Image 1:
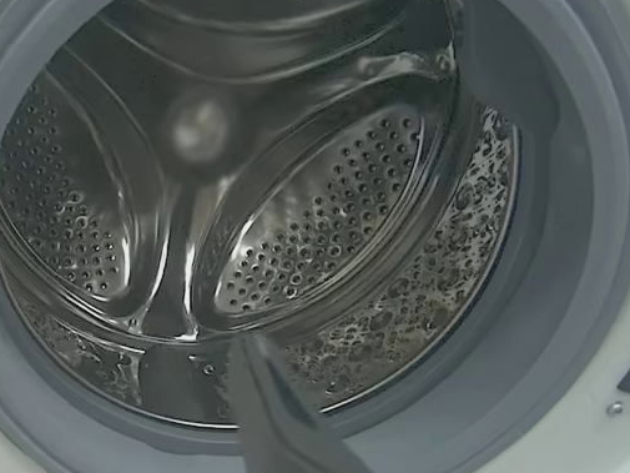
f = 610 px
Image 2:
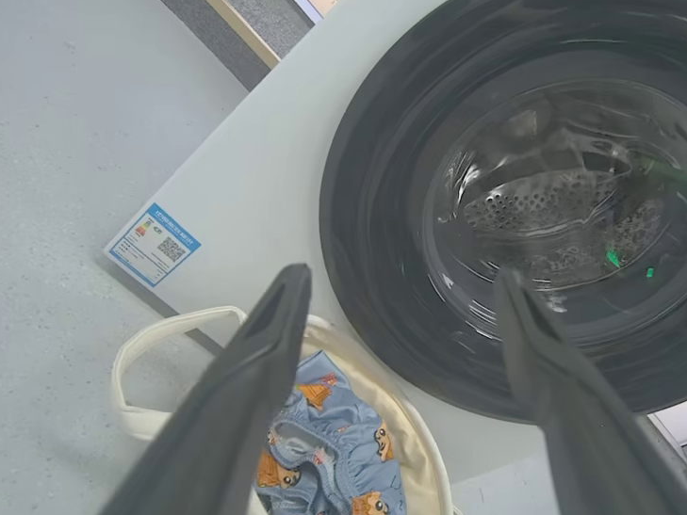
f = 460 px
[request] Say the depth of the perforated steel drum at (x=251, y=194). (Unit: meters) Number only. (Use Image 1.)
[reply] 0.654
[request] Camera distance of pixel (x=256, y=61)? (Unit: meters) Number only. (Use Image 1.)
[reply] 0.595
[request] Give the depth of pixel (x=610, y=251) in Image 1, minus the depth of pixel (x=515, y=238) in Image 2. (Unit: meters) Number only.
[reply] -0.178
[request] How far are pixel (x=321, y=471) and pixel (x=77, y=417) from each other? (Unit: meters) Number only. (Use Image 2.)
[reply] 0.259
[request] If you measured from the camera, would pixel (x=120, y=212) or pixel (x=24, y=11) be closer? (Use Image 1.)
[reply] pixel (x=24, y=11)
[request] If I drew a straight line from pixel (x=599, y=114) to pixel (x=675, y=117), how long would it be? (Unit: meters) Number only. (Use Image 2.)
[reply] 0.067
